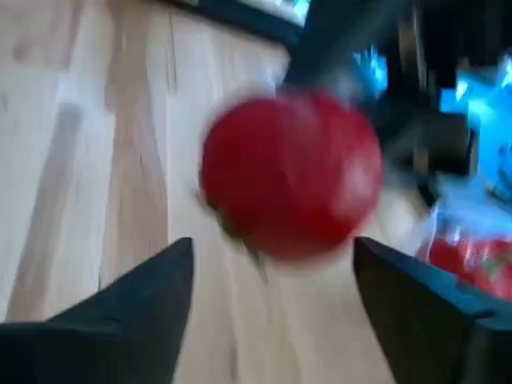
The real width of the red tomato @ (291, 165) is roughly 5.5 cm.
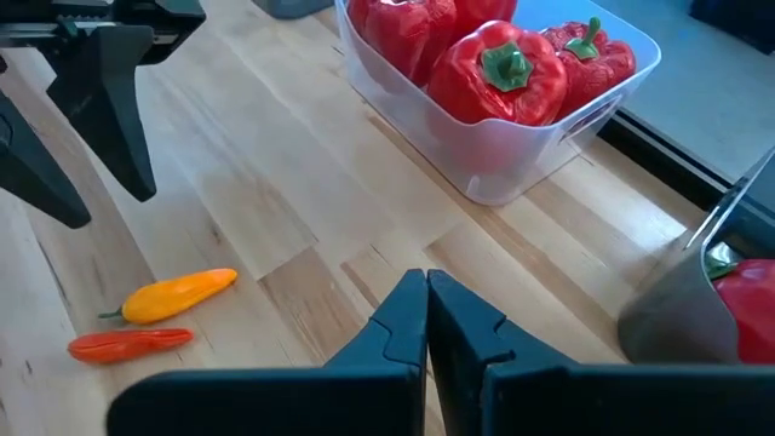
The real width of the small orange pepper @ (162, 298) is roughly 1.8 cm.
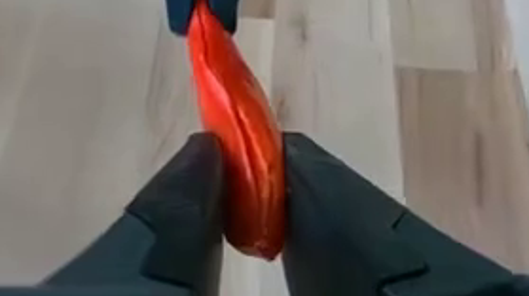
The real width of the orange pepper @ (237, 116) is roughly 1.1 cm.
